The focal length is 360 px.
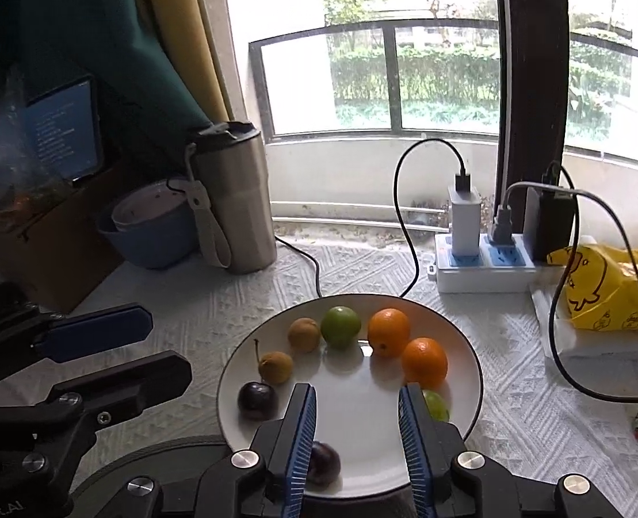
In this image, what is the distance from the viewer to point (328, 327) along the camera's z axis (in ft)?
0.895

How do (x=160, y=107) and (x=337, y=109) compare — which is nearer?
(x=160, y=107)

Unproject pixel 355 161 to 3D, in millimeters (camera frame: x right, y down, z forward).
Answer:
(186, -528, 1850)

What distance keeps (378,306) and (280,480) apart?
0.225m

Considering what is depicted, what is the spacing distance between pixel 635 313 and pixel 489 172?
157.4 centimetres

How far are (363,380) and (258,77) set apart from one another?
199.8 cm

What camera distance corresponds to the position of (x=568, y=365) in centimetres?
21.5

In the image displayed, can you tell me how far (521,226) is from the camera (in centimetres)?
33.7

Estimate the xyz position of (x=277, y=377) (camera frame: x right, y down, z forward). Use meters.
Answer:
(-0.032, 0.085, 0.247)

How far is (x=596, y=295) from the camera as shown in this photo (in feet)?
0.676

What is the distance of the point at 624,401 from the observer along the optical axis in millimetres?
169

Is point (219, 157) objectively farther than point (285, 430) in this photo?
Yes

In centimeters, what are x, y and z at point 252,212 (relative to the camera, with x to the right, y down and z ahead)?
(-7.1, -5.0, 37.1)

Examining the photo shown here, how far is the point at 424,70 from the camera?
1.541 metres

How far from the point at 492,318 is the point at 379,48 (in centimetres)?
172.0

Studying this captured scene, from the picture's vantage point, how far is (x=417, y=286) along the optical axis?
34.0cm

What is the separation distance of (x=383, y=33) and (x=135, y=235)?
1661 mm

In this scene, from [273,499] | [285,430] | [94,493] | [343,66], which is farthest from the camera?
[343,66]

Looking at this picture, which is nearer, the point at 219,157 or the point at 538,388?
the point at 538,388

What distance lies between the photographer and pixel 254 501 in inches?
2.56

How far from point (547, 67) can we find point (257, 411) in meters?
0.419

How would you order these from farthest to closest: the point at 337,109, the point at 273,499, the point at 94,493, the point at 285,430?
the point at 337,109
the point at 94,493
the point at 285,430
the point at 273,499

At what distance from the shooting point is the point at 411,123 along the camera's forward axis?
171.3 centimetres
